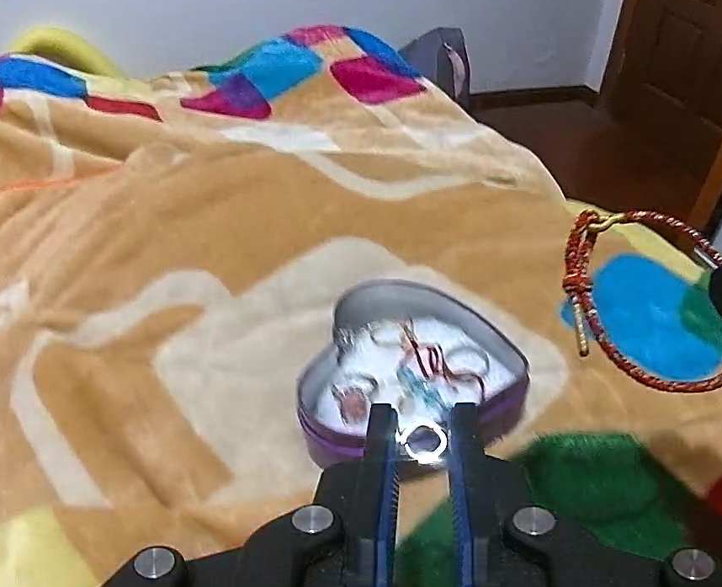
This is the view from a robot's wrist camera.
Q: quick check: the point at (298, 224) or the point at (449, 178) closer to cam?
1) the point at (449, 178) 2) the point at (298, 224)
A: 2
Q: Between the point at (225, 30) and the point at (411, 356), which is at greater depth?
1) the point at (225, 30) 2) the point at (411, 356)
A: 1
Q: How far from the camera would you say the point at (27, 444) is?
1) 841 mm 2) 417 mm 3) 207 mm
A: 3
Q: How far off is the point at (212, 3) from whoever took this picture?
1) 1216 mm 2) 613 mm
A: 1
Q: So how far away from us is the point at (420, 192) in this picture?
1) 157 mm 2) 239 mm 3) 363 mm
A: 3
